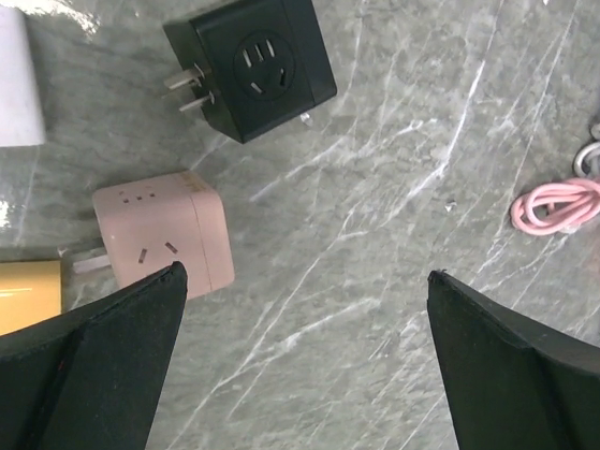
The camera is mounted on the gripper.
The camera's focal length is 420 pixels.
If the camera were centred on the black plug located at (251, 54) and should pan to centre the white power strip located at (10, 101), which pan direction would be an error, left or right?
Right

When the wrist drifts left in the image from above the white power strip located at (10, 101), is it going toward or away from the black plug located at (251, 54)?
Away from

